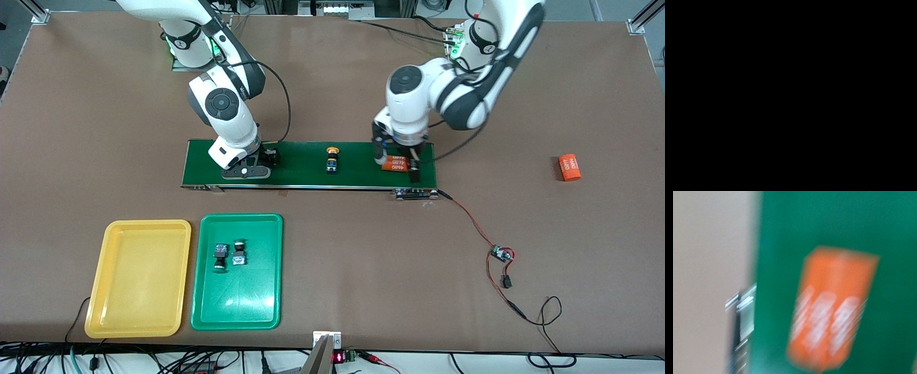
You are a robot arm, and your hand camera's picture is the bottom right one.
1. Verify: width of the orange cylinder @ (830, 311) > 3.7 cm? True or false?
true
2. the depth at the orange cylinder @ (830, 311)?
Roughly 19.0 cm from the viewpoint.
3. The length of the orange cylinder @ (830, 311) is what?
11.2 cm or so.
